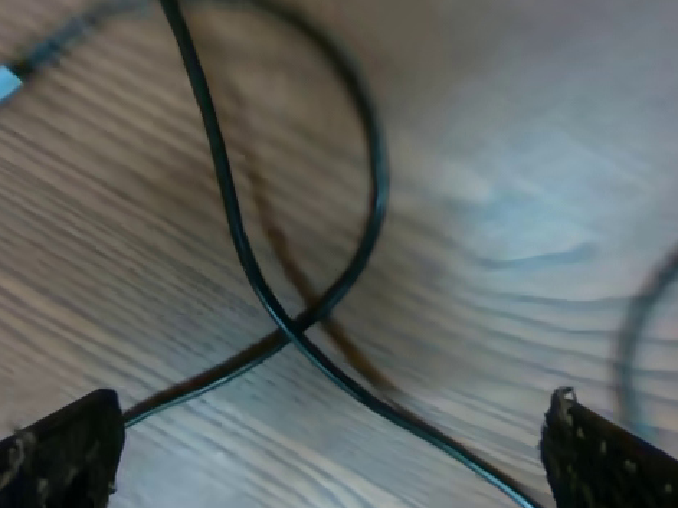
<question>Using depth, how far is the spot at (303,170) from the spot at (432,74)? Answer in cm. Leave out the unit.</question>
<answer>5.2</answer>
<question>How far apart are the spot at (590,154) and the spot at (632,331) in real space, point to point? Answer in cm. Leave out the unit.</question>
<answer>6.4</answer>
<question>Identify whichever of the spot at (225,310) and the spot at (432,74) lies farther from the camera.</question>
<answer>spot at (225,310)</answer>
